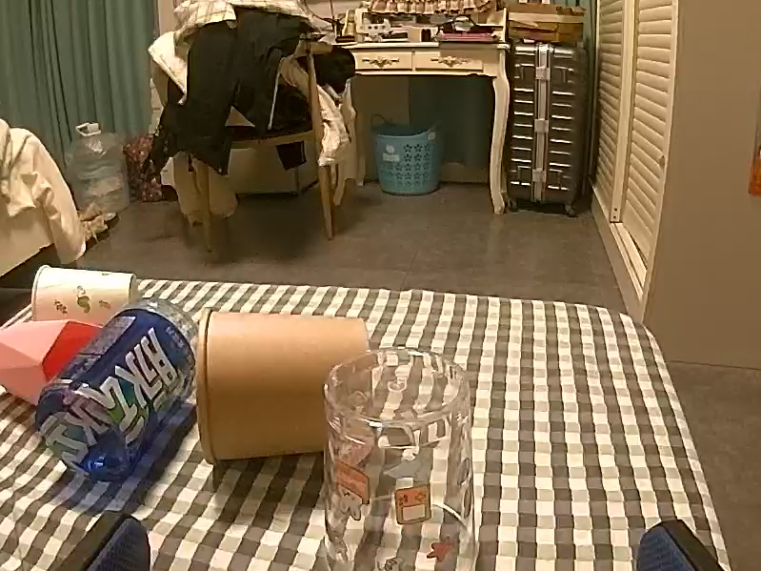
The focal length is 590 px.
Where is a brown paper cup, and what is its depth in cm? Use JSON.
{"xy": [273, 382], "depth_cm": 28.1}
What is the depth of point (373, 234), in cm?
219.9
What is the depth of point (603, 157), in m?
2.186
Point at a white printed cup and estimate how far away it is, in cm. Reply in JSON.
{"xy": [83, 292], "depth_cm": 41.1}
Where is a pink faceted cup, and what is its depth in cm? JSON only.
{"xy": [40, 354], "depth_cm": 32.2}
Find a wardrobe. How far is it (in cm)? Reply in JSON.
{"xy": [683, 44], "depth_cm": 98.6}
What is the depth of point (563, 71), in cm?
206.6
